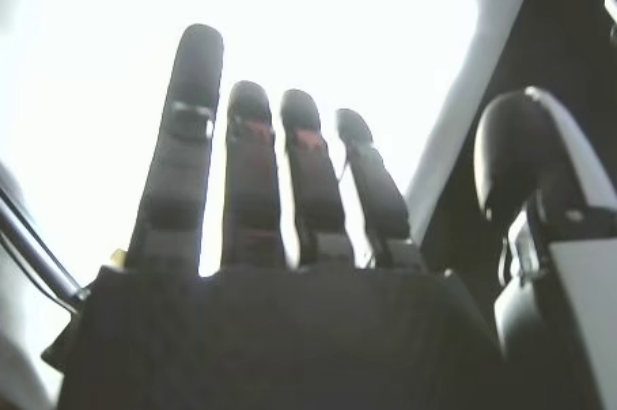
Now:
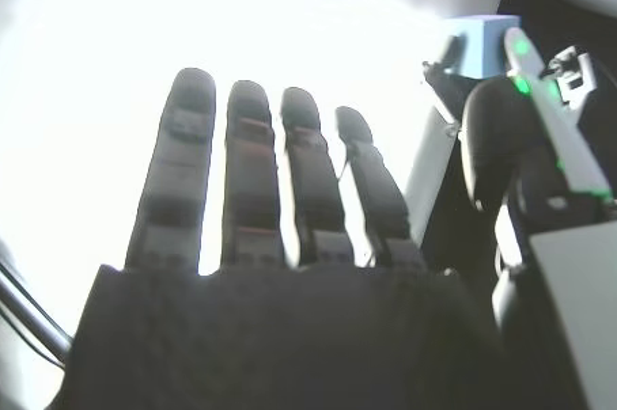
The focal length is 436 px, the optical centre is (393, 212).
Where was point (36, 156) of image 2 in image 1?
[52, 89]
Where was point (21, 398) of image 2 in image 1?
[21, 338]
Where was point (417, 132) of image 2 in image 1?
[437, 105]
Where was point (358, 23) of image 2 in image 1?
out of view
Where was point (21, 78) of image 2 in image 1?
[42, 4]
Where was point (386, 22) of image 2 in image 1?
out of view
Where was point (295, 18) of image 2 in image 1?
out of view
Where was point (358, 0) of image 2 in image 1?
out of view
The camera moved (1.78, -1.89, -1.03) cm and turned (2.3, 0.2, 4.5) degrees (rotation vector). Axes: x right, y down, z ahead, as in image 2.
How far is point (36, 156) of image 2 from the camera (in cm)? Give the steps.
Match in image 1: (52, 89)
Lens distortion: too large to triangulate
Depth by eye ≈ 38.6 cm
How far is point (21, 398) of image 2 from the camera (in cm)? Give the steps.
Match in image 1: (21, 338)
Lens distortion: too large to triangulate
Depth by eye ≈ 48.7 cm
